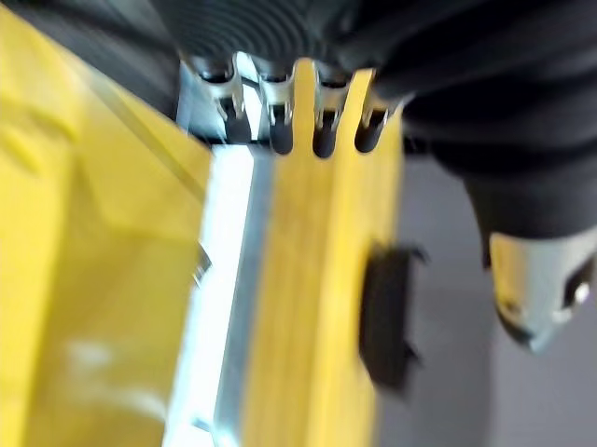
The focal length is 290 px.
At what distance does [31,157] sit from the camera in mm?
423

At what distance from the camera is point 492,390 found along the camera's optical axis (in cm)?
75.6

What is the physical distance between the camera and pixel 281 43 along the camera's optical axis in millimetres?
93

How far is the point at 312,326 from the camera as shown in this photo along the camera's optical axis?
0.22 m

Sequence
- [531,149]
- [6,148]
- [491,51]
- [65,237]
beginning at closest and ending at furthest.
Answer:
[491,51] < [531,149] < [6,148] < [65,237]

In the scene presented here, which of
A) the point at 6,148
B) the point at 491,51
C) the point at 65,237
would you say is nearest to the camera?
the point at 491,51

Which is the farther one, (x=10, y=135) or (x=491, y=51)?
(x=10, y=135)

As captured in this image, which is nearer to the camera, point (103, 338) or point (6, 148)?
point (6, 148)

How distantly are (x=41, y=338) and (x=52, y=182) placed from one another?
242mm

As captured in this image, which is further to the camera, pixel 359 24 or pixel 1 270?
pixel 1 270

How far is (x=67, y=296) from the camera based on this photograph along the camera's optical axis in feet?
1.58

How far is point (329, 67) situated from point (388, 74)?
3.0cm

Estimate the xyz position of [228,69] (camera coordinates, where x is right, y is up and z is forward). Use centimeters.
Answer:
(-2.6, 5.7, 9.8)

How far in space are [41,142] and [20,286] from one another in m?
0.21

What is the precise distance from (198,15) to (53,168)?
512 millimetres

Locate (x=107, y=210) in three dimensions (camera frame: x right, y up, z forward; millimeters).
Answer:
(-362, 54, 538)

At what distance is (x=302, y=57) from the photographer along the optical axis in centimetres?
10.4

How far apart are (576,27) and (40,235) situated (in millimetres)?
598

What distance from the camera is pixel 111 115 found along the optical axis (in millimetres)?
531

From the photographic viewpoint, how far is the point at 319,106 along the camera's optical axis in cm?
15.8

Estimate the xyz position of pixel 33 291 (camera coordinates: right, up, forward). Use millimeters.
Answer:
(-408, -78, 437)

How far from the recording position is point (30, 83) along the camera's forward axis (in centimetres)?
41.3

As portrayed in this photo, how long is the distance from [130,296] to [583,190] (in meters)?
0.68
